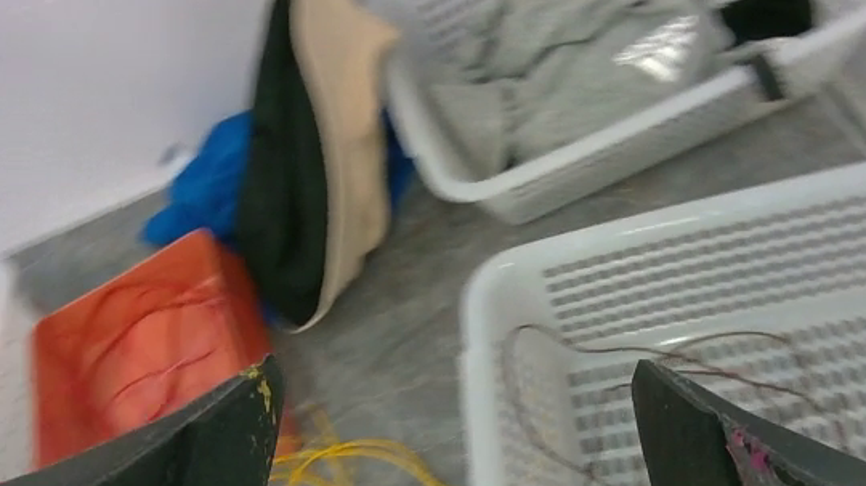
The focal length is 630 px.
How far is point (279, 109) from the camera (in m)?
0.497
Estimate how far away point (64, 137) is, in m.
0.616
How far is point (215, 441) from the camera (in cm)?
11.1
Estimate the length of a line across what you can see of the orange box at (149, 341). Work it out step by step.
Physical size ≈ 19.5 cm
Opposite edges: (36, 407), (251, 282)
Size in pixels = sqrt((251 - 36)^2 + (407 - 282)^2) = 249 px
